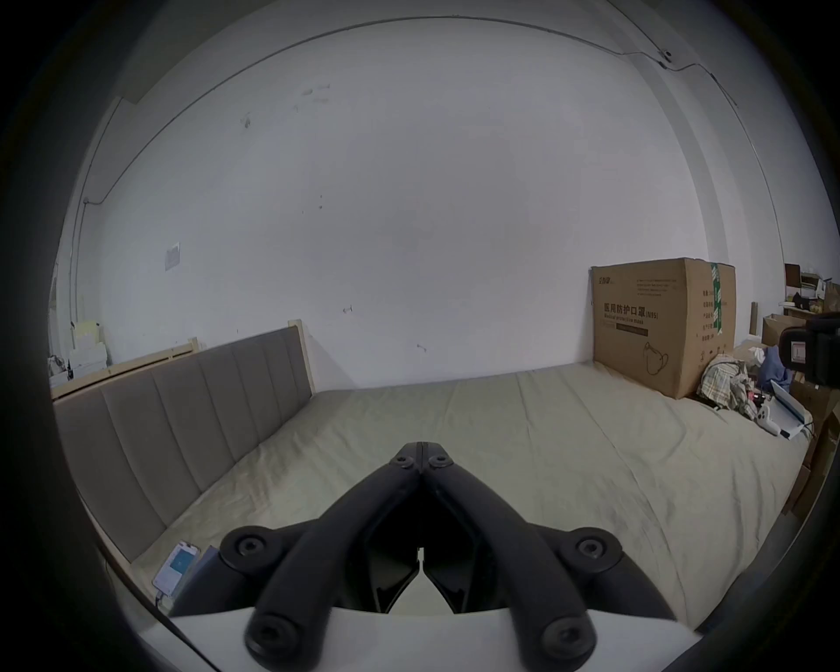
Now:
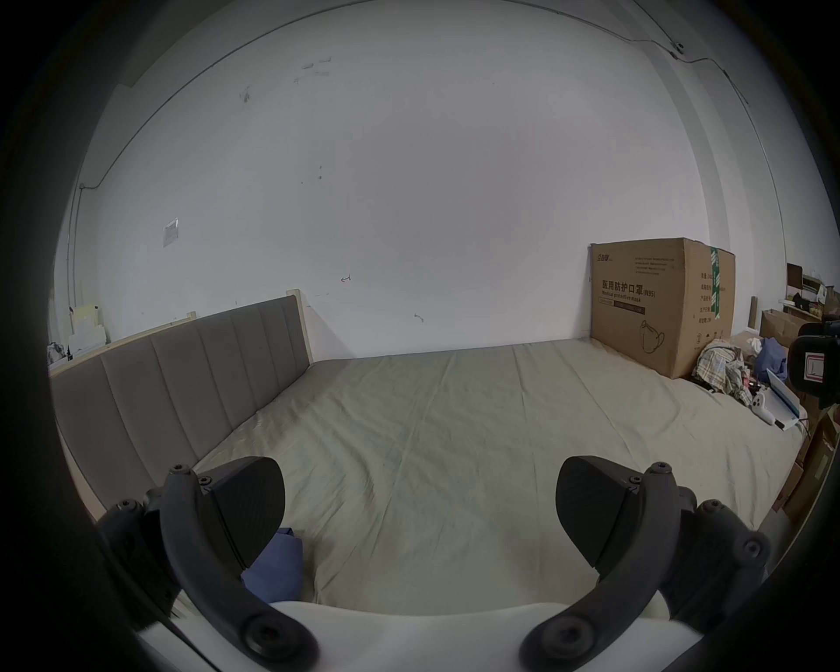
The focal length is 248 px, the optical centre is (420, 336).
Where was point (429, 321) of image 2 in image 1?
[432, 351]
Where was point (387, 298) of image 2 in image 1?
[389, 328]
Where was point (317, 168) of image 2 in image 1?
[318, 197]
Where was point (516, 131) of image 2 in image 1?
[513, 155]
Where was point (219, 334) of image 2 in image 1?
[221, 367]
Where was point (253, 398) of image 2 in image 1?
[255, 430]
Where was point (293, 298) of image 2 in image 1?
[294, 329]
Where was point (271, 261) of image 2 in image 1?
[272, 290]
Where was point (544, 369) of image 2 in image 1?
[548, 397]
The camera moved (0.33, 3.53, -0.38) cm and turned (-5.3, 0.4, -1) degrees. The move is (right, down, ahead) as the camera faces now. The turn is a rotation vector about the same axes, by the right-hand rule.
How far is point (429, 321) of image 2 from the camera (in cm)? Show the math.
Same point in image 1: (432, 351)
Lens distortion: small
With the camera's turn undone = (432, 351) rotated by (5.3, -0.4, 1) degrees = (430, 328)
Disparity in y = 328 − 321 = 7 px, too small to triangulate
Depth ≈ 119.5 cm
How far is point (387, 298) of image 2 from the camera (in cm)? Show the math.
Same point in image 1: (389, 328)
Lens distortion: small
With the camera's turn undone = (389, 328) rotated by (5.3, -0.4, 1) degrees = (387, 304)
Disparity in y = 304 − 298 = 6 px, too small to triangulate
Depth ≈ 117.5 cm
